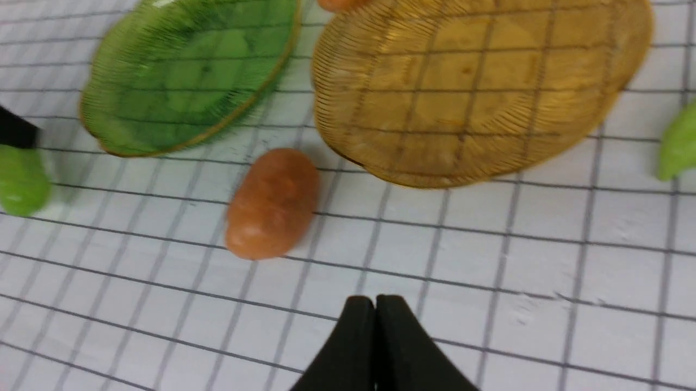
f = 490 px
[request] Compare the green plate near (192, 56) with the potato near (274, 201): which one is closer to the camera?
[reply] The potato
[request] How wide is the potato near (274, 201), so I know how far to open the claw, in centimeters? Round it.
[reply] 6 cm
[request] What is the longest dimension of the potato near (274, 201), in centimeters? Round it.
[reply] 9 cm
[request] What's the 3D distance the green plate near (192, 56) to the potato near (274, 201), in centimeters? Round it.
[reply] 27 cm
